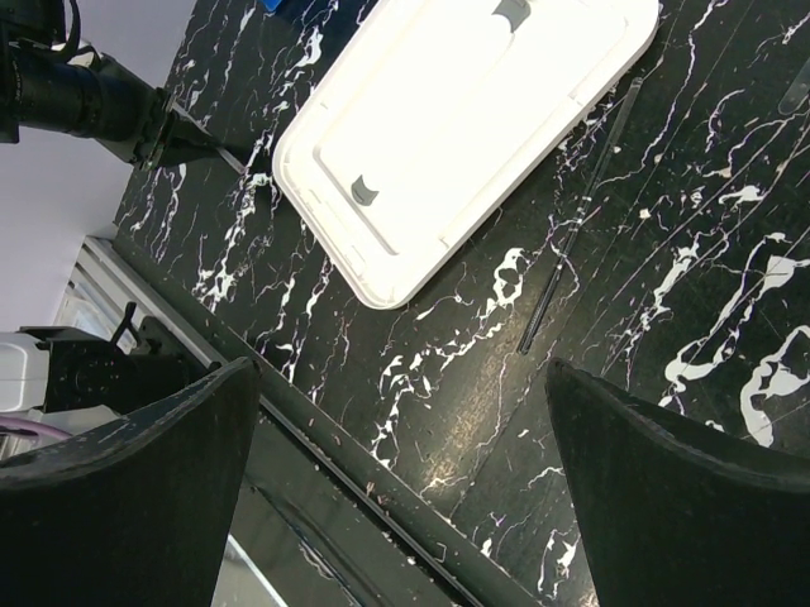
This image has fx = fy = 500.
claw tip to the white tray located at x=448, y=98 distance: 31.3 centimeters
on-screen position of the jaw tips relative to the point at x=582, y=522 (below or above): above
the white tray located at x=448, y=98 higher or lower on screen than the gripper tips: higher
